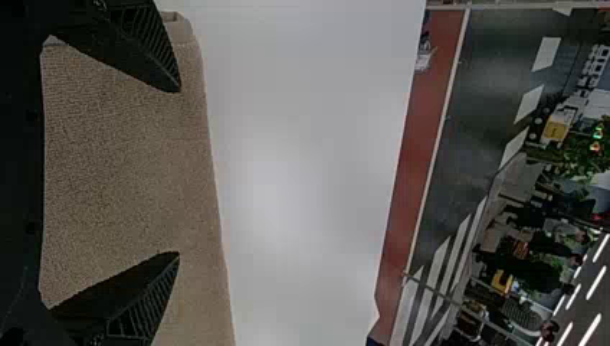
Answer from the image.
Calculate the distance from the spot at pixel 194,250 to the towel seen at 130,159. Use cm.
10.4 cm
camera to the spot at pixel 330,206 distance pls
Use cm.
45.7 cm
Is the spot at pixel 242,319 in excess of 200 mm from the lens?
Yep
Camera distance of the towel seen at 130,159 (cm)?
22.4 cm
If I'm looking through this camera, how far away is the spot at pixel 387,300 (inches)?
137.0 in
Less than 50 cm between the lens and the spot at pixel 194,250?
Yep
